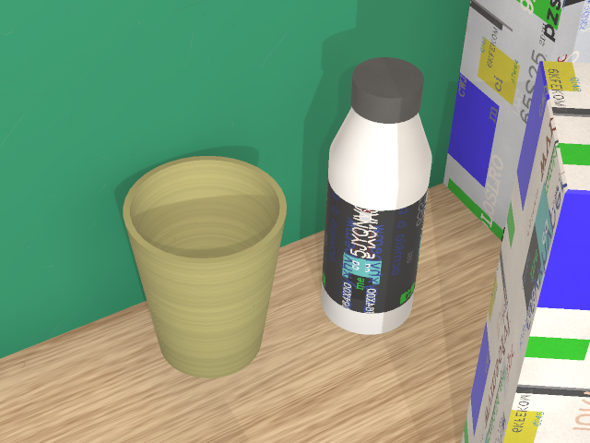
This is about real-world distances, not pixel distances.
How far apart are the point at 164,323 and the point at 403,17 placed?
7.21 inches

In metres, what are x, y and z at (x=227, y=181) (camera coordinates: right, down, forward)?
(-0.031, -0.018, 0.499)

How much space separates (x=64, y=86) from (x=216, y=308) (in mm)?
112

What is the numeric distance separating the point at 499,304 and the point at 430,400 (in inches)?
4.49

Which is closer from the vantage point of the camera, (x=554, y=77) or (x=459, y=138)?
(x=554, y=77)

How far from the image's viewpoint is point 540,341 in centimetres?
34.0

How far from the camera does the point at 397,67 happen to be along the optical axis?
1.519 ft

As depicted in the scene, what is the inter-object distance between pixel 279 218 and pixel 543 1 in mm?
154

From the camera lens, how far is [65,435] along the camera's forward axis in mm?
482

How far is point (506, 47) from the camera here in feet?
1.718

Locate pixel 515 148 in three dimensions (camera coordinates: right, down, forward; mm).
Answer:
(110, -36, 543)

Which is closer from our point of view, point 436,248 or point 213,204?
point 213,204

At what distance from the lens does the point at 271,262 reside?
47.0 centimetres

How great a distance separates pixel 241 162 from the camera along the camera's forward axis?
19.39 inches

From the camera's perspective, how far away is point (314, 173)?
55.4 centimetres

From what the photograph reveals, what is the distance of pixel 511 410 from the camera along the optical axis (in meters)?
0.364

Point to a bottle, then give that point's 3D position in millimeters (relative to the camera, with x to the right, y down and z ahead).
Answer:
(376, 200), at (35, -9, 473)

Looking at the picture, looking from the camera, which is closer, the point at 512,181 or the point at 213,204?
the point at 213,204
